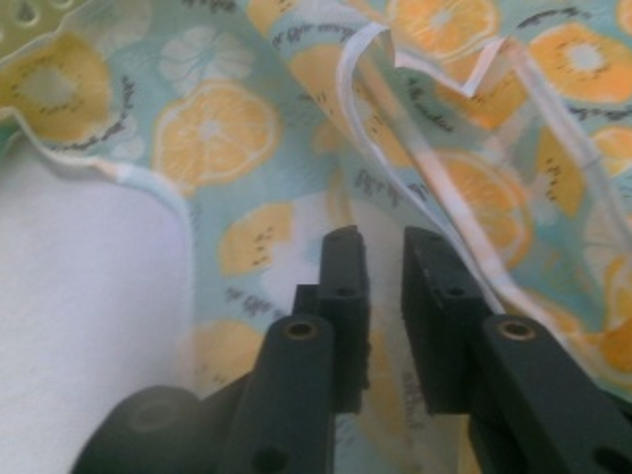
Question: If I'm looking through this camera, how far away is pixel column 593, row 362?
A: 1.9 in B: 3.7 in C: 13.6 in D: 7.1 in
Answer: B: 3.7 in

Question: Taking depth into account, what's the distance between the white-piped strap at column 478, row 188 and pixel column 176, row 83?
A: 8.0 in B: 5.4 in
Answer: B: 5.4 in

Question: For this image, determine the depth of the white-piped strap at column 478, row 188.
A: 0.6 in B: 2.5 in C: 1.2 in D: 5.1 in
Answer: D: 5.1 in

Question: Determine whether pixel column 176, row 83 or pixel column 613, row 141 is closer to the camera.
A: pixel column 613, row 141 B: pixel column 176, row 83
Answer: A: pixel column 613, row 141

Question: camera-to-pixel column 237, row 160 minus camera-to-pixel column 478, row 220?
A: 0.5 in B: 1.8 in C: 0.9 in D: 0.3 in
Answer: B: 1.8 in

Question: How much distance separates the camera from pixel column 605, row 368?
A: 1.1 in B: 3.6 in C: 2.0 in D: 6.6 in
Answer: B: 3.6 in

